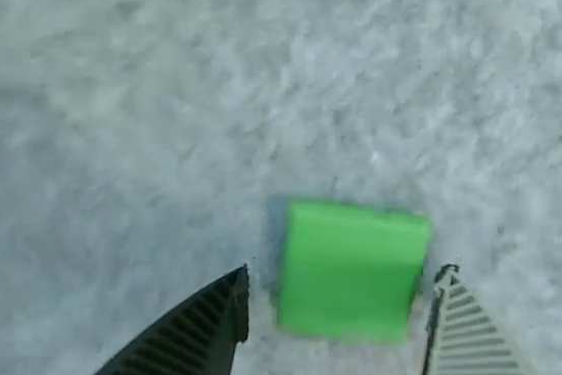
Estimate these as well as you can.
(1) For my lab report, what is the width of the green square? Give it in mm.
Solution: That'd be about 34 mm.
